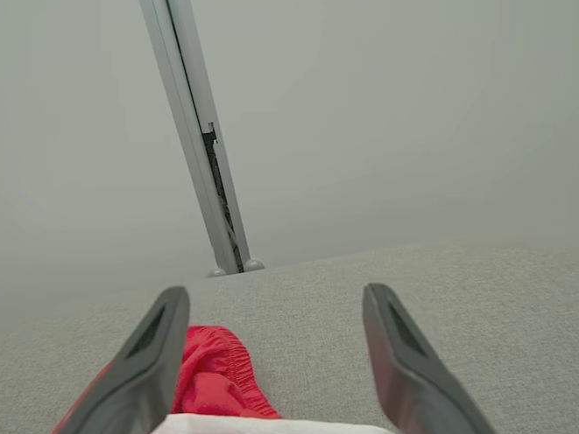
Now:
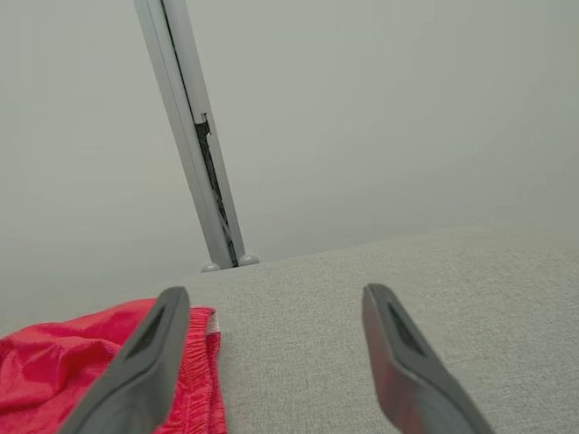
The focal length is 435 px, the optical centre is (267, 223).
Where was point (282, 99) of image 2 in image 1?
[286, 108]
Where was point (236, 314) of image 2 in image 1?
[241, 318]
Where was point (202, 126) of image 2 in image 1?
[209, 135]
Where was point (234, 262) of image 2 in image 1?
[239, 267]
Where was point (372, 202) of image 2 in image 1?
[375, 208]
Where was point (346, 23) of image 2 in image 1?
[349, 34]
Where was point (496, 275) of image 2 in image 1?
[491, 282]
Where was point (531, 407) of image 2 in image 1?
[520, 408]
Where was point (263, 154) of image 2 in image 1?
[268, 161]
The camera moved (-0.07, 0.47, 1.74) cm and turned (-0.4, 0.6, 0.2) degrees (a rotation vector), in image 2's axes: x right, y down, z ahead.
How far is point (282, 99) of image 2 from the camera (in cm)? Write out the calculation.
In image 1: (286, 108)
Lens distortion: small
Corrected for the turn = (286, 108) rotated by (0.4, -0.6, -0.2) degrees = (281, 105)
Disparity in y = 105 - 99 = 6 px, too small to triangulate
Estimated depth ≈ 69.5 cm
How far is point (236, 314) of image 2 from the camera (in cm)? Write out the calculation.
In image 1: (241, 318)
Lens distortion: small
Corrected for the turn = (241, 318) rotated by (0.4, -0.6, -0.2) degrees = (237, 315)
Disparity in x = 237 - 236 = 1 px, too small to triangulate
Estimated depth ≈ 39.6 cm
